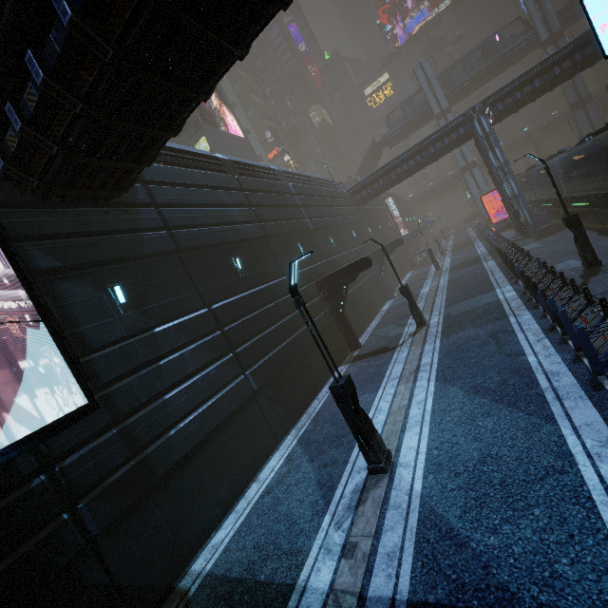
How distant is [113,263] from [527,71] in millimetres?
33369

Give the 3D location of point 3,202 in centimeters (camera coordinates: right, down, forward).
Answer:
(-735, -247, 743)

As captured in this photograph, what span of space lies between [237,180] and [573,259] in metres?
17.7

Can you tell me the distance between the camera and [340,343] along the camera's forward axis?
18.9m

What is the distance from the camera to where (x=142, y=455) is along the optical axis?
7742 millimetres

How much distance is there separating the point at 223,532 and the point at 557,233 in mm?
27274

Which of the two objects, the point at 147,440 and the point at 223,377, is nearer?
the point at 147,440

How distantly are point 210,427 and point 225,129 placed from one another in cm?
4659

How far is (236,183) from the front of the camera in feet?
52.2

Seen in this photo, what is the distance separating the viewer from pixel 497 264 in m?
22.0

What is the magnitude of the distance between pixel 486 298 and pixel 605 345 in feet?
30.1

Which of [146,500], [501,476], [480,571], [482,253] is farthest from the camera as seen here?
[482,253]

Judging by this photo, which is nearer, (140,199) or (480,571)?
(480,571)

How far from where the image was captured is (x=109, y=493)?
690cm

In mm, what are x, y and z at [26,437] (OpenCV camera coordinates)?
(-4795, 2303, 5246)

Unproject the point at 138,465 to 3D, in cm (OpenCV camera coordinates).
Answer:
(-412, 400, 756)

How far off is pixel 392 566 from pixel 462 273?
78.5 ft

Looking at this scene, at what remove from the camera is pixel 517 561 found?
4453 millimetres

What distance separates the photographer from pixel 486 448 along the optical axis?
668 cm

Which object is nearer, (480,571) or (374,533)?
(480,571)

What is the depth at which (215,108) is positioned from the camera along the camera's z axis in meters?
44.3

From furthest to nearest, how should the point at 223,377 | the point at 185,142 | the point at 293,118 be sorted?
1. the point at 293,118
2. the point at 185,142
3. the point at 223,377

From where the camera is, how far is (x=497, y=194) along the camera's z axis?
5369cm
